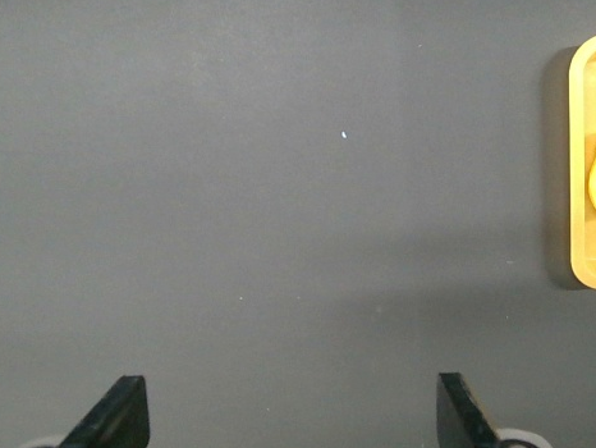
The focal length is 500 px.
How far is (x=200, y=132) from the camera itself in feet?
1.794

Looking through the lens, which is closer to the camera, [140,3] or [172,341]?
[140,3]

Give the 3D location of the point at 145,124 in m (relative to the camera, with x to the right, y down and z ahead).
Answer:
(-0.167, -0.109, 0.551)

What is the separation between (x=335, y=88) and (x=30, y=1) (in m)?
0.337

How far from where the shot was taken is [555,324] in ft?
1.823

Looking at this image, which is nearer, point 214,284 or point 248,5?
point 248,5

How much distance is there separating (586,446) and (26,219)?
71.9 centimetres

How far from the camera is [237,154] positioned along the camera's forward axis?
54.8 centimetres

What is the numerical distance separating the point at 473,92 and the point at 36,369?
609 millimetres

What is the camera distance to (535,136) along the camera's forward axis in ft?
1.690

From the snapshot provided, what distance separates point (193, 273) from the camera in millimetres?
582

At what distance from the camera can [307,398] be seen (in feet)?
1.975

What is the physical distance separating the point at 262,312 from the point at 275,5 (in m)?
0.338

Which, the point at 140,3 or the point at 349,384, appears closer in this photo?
the point at 140,3

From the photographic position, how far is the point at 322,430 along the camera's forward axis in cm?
60.9

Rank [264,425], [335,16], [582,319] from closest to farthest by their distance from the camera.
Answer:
[335,16] → [582,319] → [264,425]

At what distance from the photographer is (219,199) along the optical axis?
0.560 meters

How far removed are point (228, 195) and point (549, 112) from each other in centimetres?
35.8

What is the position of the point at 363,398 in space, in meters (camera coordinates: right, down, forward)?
(0.080, 0.211, 0.595)

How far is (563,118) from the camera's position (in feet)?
1.668

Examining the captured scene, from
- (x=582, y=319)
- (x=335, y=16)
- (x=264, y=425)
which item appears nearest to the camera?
(x=335, y=16)

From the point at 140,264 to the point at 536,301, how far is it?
1.505 feet

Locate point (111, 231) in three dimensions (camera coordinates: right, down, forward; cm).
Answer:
(-21.3, 0.8, 57.9)
